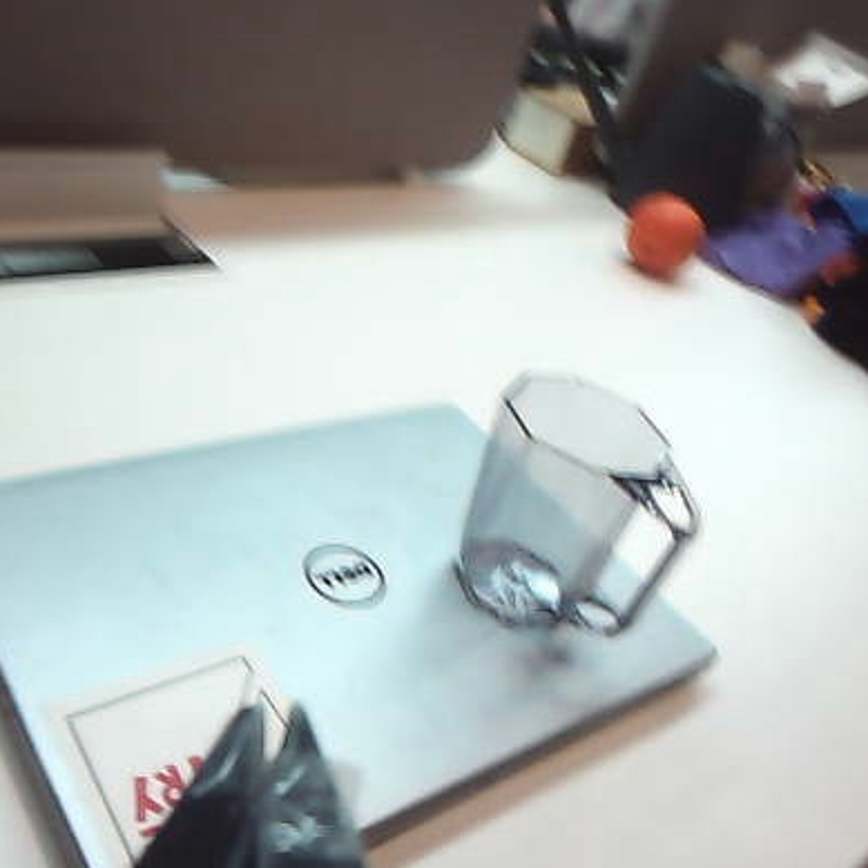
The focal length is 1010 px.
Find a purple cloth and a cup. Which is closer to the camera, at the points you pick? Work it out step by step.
Purple cloth: at (777, 253), depth ≈ 108.3 cm
Cup: at (579, 483), depth ≈ 43.9 cm
Compare the depths: 43.9 < 108.3
Closer: cup
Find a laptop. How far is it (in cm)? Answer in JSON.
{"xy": [295, 550], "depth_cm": 49.5}
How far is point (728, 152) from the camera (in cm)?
112.3
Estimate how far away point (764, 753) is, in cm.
49.0
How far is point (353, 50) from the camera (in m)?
0.892
